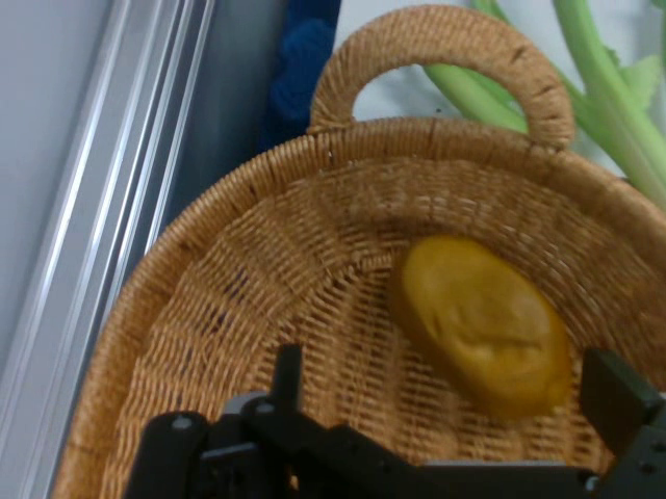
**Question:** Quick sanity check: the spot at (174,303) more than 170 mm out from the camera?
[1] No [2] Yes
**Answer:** [2] Yes

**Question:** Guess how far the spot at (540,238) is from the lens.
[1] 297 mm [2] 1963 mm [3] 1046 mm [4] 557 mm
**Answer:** [1] 297 mm

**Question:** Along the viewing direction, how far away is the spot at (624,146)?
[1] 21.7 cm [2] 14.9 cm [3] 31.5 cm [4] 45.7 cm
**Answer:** [3] 31.5 cm

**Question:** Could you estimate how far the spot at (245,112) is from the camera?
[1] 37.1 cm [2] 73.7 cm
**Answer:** [2] 73.7 cm

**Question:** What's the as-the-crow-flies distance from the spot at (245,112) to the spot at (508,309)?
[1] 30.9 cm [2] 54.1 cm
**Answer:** [2] 54.1 cm

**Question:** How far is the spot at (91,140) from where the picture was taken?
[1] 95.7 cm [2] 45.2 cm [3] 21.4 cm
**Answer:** [2] 45.2 cm

